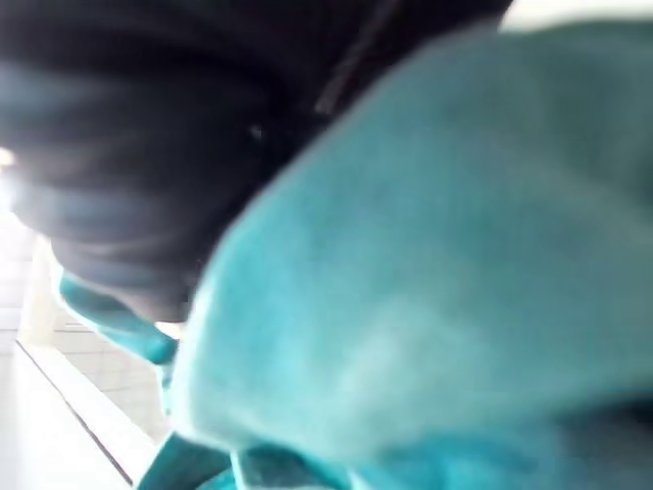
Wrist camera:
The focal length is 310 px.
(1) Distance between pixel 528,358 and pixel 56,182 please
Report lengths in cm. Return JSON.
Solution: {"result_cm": 11.9}
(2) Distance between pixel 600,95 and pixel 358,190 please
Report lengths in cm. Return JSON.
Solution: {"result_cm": 4.9}
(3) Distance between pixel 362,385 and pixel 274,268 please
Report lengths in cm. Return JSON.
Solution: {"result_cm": 3.0}
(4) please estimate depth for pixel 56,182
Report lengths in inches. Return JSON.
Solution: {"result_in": 3.3}
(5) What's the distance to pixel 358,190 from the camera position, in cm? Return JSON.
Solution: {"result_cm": 6.3}
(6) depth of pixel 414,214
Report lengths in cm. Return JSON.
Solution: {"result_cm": 6.2}
